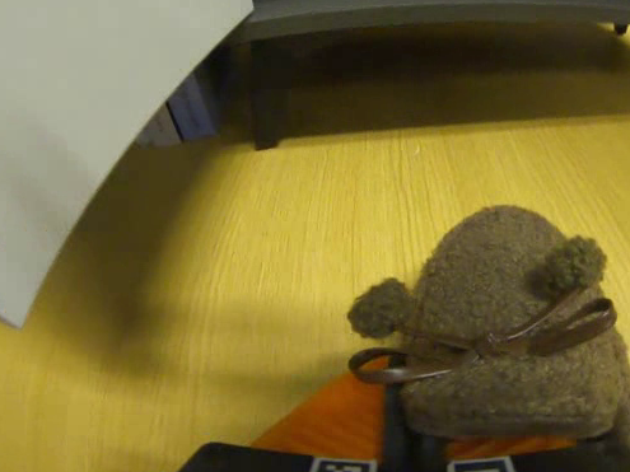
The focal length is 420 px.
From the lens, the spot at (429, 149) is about 31 centimeters away.
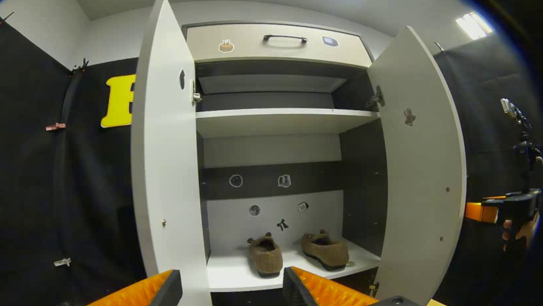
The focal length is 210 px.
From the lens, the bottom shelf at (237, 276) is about 45 centimeters away.
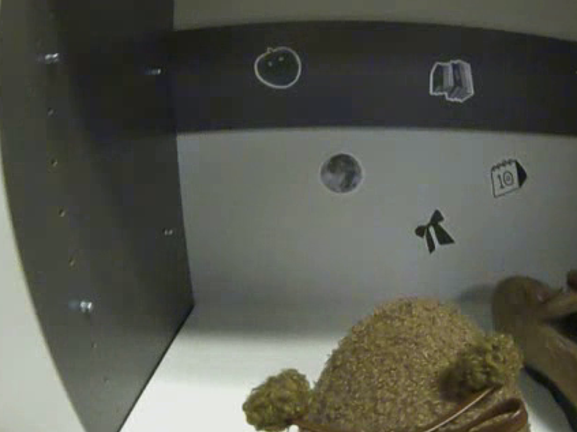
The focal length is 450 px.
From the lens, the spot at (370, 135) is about 39 centimeters away.
